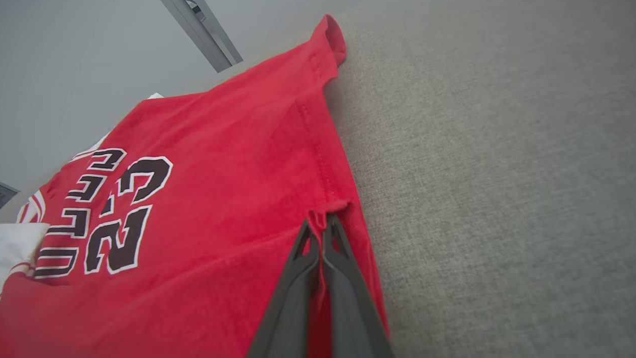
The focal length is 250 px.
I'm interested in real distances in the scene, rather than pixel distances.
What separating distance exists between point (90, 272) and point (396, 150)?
0.706 ft

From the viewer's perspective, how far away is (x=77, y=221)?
7.93 inches

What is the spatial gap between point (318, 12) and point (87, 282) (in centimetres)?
58.3

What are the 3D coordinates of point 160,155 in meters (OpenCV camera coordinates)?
(-0.127, -0.019, 0.202)

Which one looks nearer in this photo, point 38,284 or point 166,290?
point 166,290

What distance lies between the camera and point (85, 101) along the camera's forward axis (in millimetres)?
645

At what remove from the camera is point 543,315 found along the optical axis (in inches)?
3.09

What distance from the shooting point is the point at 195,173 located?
17.1cm

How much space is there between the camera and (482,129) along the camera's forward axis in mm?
127

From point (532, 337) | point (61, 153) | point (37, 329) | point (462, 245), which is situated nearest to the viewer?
point (532, 337)

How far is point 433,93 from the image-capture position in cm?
15.4

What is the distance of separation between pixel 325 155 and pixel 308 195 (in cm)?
2.3

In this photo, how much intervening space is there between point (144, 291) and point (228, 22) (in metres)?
0.582

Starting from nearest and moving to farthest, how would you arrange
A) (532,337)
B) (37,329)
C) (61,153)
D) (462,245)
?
(532,337), (462,245), (37,329), (61,153)

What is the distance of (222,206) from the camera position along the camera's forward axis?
145mm

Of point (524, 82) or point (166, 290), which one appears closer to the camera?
point (166, 290)

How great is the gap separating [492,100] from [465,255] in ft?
0.290

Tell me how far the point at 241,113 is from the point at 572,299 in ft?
0.685

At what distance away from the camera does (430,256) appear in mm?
101

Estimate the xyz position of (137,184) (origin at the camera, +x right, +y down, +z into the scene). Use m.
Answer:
(-0.138, 0.004, 0.189)

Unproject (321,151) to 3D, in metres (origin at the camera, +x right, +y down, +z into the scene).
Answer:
(0.002, -0.014, 0.135)

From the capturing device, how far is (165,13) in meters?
0.518
